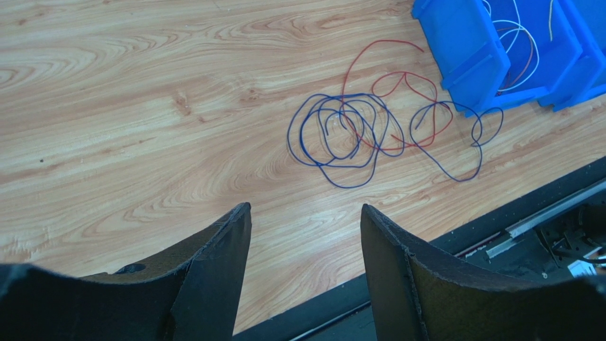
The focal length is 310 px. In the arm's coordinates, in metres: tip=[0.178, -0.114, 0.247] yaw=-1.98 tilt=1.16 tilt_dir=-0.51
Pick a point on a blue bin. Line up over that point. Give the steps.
Blue bin: at (474, 62)
Spot straight below the gripper: (262, 239)
Offset right in the picture ≈ 0.277 m
Offset up in the picture ≈ 0.246 m
Picture right, in the arm's axes = (cos(yaw), sin(yaw)) = (cos(-1.98), sin(-1.98)) = (-0.398, -0.917)
Picture up, in the arm's axes = (-sin(yaw), cos(yaw)) = (0.917, -0.398)
Move = offset right * picture right + offset up * picture up = 0.277 * (-0.398, -0.917) + 0.246 * (0.917, -0.398) = (0.115, -0.352) m
New position = tip + move = (0.178, -0.114) + (0.115, -0.352) = (0.293, -0.466) m
Distance to move = sqrt(0.115^2 + (-0.352)^2) = 0.370 m
Lined up before moving (within 0.02 m)? 0.370 >= 0.02, so no
